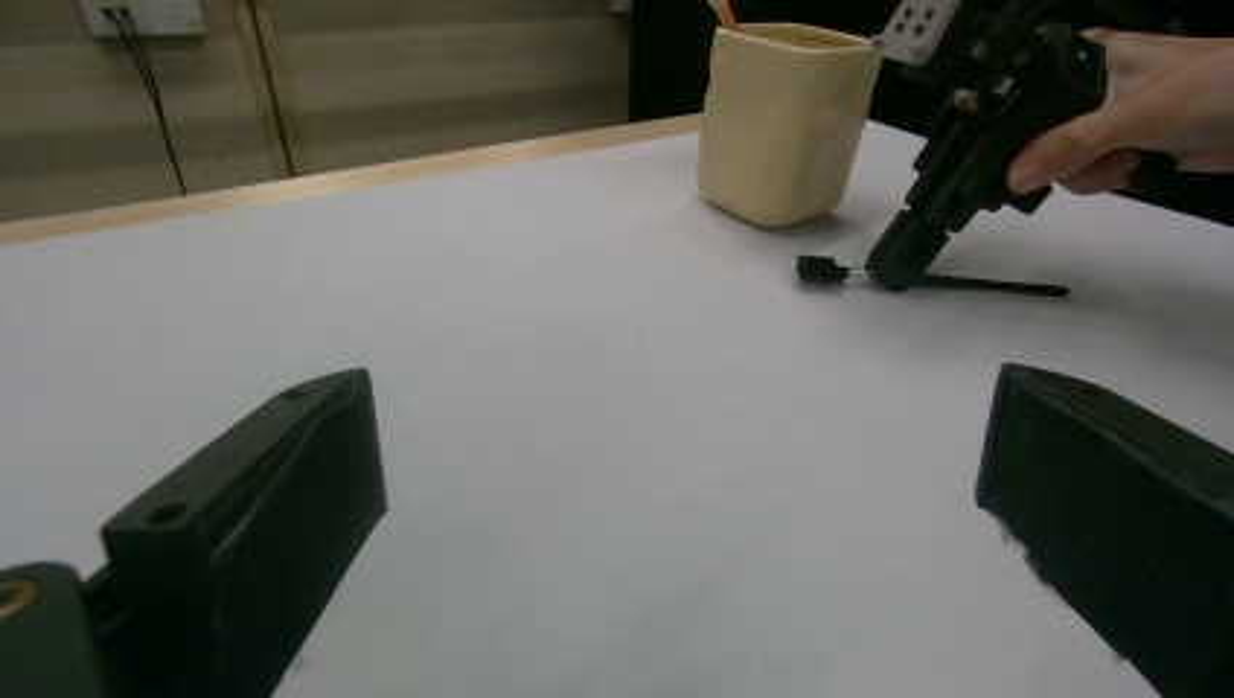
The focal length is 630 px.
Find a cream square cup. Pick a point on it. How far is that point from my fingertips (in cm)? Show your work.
Where the fingertips would meet: pixel (671, 391), depth ≈ 11.4 cm
Cream square cup: pixel (795, 71), depth ≈ 35.1 cm
Ahead = object depth - fingertip depth = 35.1 - 11.4 = 23.7 cm
Right of the fingertips ≈ 9.0 cm
Down from the fingertips ≈ -16.3 cm
Straight-line distance = √(ahead² + right² + down²) = √(23.7² + 9.0² + (-16.3)²) = 30.1 cm
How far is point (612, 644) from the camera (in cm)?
17.7
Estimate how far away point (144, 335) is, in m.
0.278
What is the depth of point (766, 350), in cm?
30.0
